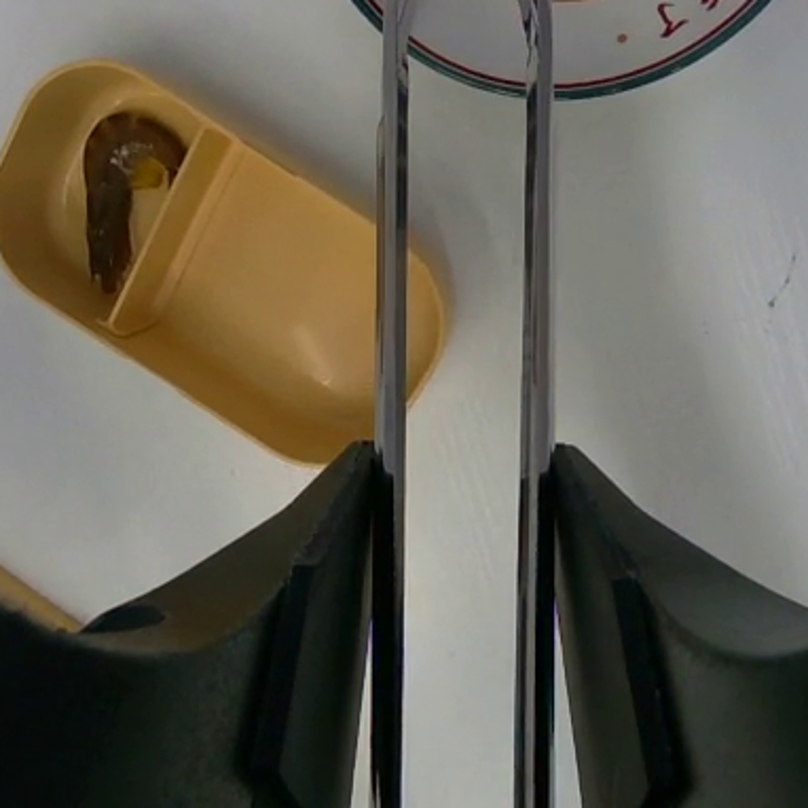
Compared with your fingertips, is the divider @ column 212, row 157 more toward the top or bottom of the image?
Top.
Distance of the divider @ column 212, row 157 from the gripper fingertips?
23.5 centimetres.
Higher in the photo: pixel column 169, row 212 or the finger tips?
Pixel column 169, row 212.
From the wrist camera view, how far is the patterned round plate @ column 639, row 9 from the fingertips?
22.8 centimetres.
